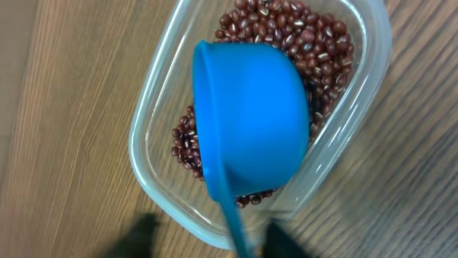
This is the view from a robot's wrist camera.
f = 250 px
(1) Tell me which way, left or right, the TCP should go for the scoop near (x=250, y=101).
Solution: From what I can see, right.
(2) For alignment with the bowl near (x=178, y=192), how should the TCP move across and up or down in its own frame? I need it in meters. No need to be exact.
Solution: The in-plane displacement from the gripper axis to the bowl near (x=178, y=192) amounts to 0.04 meters to the left and 0.08 meters down.
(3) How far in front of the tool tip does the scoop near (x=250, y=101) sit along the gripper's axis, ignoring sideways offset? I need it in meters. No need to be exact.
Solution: About 0.04 meters, forward only.
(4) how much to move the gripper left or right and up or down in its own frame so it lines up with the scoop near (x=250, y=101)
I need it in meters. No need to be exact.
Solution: Move the gripper 0.02 meters to the right and 0.04 meters up.
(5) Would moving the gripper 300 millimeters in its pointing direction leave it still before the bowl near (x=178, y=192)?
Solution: no
